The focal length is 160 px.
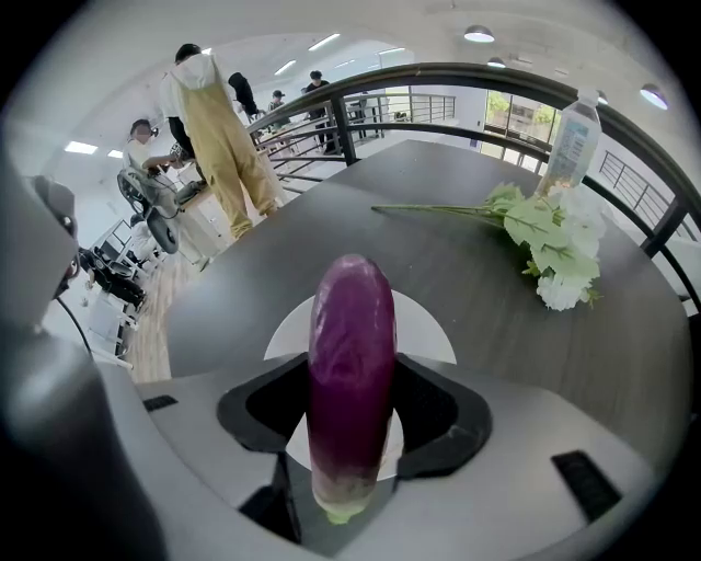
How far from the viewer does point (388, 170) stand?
12.45 inches

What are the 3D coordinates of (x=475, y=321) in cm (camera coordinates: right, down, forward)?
(10.9, 4.0, 12.0)

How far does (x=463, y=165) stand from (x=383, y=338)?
0.414m

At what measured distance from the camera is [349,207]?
0.834 ft

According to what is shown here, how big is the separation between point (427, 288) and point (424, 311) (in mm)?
31

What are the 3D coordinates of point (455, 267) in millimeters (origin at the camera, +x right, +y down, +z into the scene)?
(108, -8, 154)

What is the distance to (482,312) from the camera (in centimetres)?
12.3

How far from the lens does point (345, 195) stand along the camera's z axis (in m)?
0.281

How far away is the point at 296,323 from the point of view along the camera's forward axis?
14.9 cm

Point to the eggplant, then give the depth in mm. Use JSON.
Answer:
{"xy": [352, 373], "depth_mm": 77}

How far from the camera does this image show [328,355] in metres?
0.081

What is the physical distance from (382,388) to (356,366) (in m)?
0.022

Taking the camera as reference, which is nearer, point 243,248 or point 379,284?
point 379,284

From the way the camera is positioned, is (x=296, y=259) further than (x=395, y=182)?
No

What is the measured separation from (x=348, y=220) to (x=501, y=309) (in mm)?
212

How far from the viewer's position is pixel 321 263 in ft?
0.641

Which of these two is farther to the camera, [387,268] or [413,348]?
[387,268]

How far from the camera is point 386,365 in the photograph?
0.274ft
